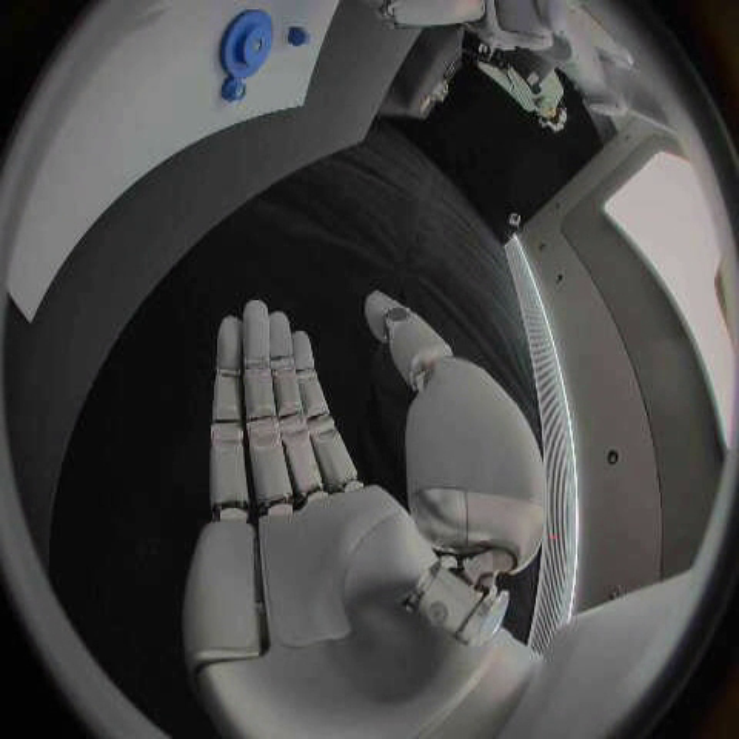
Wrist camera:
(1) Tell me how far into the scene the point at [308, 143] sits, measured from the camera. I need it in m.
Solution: Approximately 0.33 m.
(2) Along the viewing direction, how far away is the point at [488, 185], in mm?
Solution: Approximately 2061 mm.
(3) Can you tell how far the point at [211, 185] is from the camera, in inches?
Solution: Approximately 7 in.
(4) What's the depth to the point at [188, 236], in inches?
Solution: Approximately 8 in.
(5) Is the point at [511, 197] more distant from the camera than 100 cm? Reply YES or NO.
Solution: YES.
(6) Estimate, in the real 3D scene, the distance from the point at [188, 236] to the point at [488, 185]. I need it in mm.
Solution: Approximately 3242 mm.
